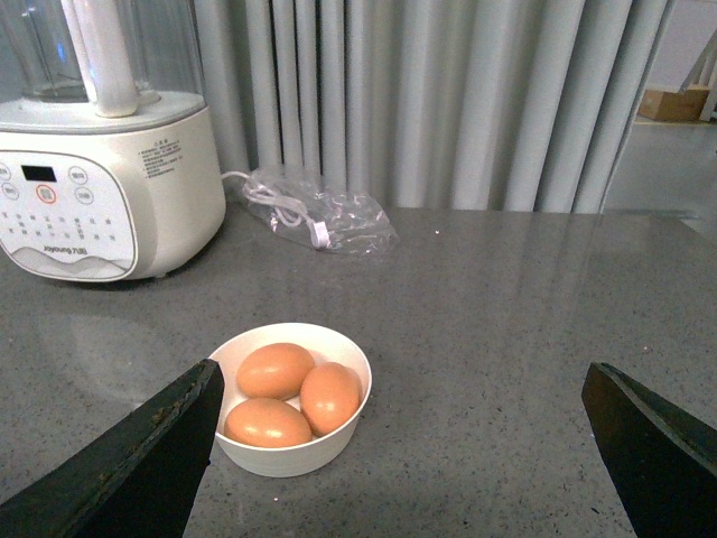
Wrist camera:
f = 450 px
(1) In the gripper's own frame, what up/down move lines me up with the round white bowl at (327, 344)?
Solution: down 15.4 cm
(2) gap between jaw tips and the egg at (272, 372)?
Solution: 23.7 cm
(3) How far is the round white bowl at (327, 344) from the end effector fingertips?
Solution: 25.5 cm
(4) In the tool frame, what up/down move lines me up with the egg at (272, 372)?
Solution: down 15.3 cm
